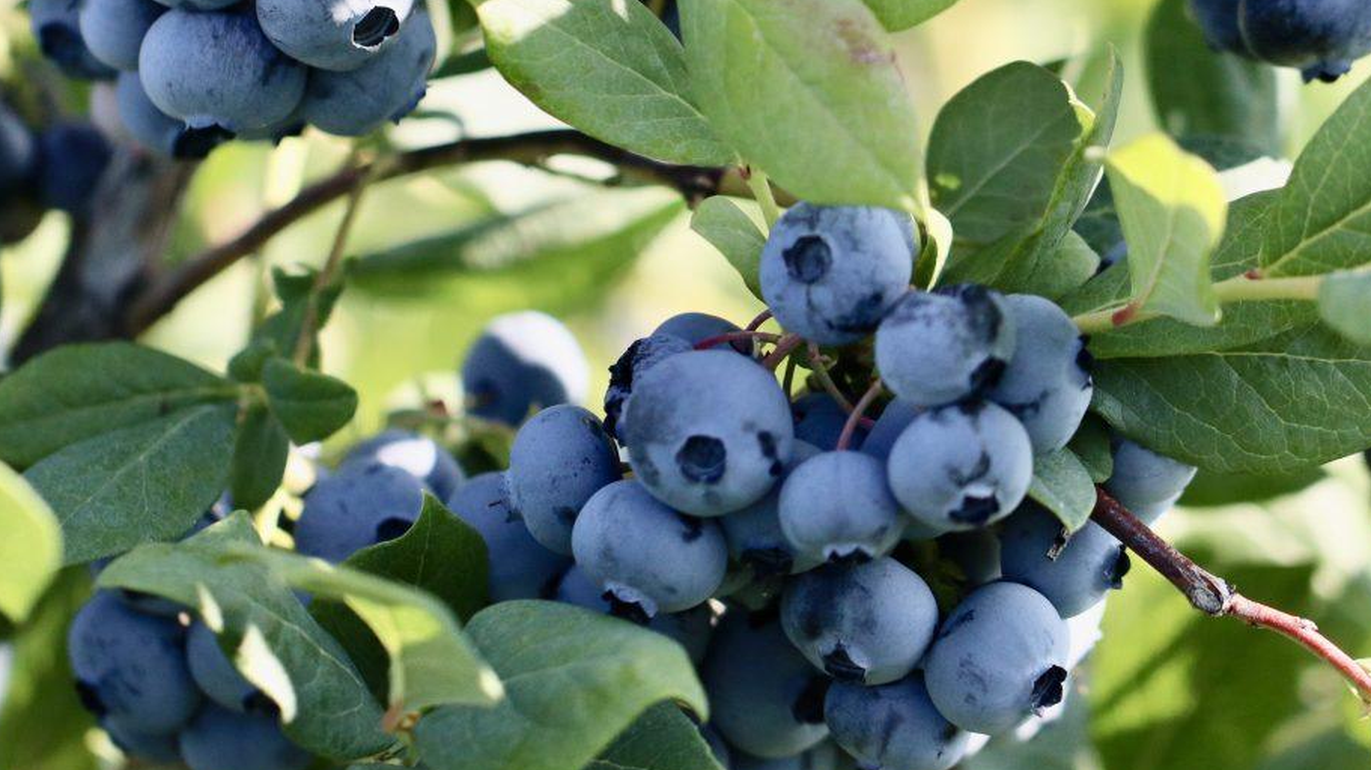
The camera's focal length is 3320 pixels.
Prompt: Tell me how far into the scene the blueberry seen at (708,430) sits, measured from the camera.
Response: 27.9cm

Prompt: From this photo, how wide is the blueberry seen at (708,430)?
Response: 1.4cm

